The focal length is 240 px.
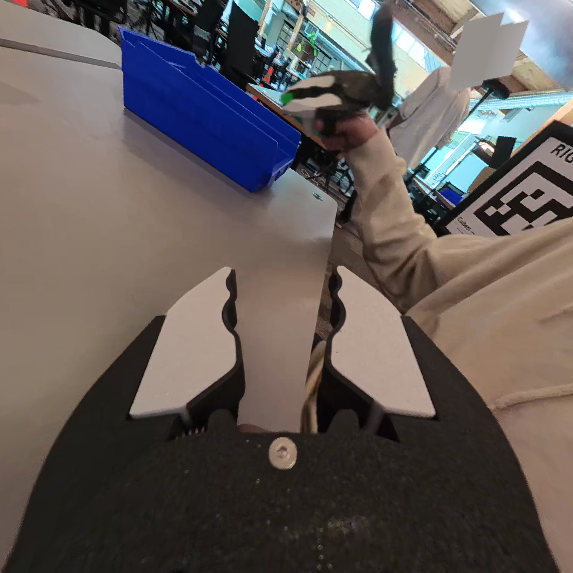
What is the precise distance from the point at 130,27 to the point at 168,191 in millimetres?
5078

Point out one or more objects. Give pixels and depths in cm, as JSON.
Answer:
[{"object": "grey table", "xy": [124, 232], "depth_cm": 24.3}, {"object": "blue box", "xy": [198, 111], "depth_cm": 38.8}, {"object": "green cube", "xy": [286, 98], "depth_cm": 39.5}]

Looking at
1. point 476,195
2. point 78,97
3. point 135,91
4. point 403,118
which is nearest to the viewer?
point 78,97

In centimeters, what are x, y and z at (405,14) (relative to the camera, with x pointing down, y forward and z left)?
(-526.5, 465.3, -230.8)

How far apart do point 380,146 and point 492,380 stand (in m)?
0.382

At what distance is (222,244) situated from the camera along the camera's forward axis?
31.1 centimetres

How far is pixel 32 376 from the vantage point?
141 millimetres

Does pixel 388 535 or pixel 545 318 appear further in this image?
pixel 545 318

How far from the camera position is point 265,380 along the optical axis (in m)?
0.216

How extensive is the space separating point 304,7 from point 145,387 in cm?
741.8

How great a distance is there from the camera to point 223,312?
9.2cm

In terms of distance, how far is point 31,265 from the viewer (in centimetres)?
17.9

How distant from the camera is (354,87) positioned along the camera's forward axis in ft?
1.244

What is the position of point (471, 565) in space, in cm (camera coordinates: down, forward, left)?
(4.2, 3.7, -2.8)

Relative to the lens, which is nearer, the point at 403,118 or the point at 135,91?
the point at 135,91

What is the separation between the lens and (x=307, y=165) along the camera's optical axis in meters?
3.744

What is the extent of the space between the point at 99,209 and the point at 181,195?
0.367 feet

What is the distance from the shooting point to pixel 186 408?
6.1cm
